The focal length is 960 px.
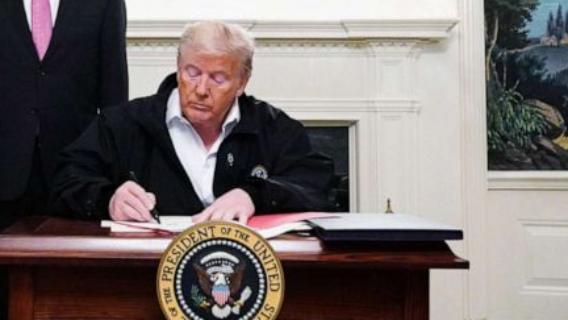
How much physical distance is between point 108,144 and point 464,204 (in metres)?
2.70

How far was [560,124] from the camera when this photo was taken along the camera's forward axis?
16.8 feet

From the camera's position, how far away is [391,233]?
2079 millimetres

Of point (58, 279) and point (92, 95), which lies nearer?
point (58, 279)

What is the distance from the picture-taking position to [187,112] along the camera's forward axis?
264 centimetres

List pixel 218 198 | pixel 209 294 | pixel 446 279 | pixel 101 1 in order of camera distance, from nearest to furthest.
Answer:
1. pixel 209 294
2. pixel 218 198
3. pixel 101 1
4. pixel 446 279

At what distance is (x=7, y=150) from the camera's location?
117 inches

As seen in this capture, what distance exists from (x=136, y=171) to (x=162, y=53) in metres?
2.14

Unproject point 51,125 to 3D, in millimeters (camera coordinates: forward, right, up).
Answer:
(2994, -734, 107)

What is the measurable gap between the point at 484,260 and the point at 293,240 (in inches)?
120

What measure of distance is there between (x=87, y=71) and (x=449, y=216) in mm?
2368

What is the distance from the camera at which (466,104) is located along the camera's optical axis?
16.2ft

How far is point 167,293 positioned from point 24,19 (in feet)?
4.83

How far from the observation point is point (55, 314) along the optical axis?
208 centimetres

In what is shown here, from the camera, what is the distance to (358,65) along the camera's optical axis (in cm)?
483

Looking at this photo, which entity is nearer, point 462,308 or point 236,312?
point 236,312

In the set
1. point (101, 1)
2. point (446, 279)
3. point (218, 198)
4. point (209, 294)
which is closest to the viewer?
point (209, 294)

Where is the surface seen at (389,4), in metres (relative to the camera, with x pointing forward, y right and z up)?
(4.93, 0.53, 0.79)

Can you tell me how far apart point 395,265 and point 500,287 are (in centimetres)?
321

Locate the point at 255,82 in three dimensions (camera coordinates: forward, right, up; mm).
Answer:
(4791, -142, 386)

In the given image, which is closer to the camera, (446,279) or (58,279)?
(58,279)

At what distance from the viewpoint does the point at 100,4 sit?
3.11 metres

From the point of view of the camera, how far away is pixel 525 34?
5129 mm
